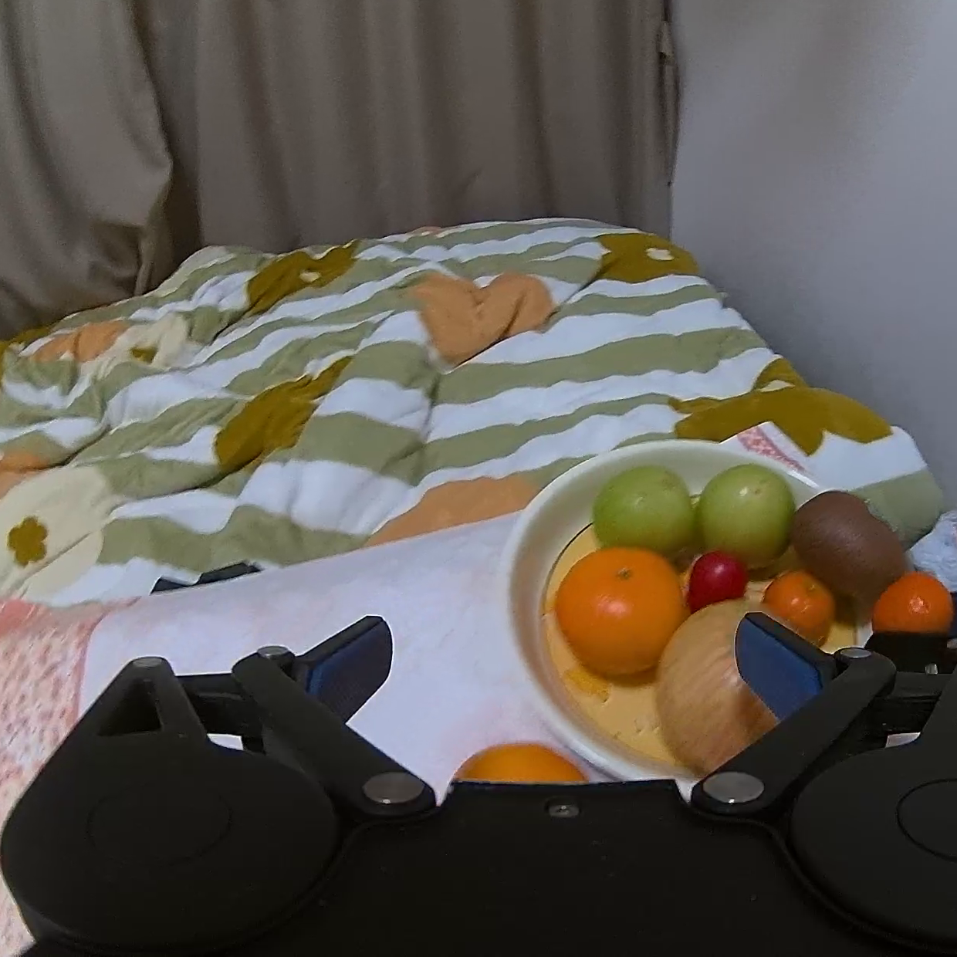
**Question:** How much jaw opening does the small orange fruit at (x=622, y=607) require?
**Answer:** 0.055 metres.

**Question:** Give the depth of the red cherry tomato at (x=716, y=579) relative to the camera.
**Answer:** 0.263 metres.

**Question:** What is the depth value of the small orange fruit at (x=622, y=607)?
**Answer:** 0.237 metres.

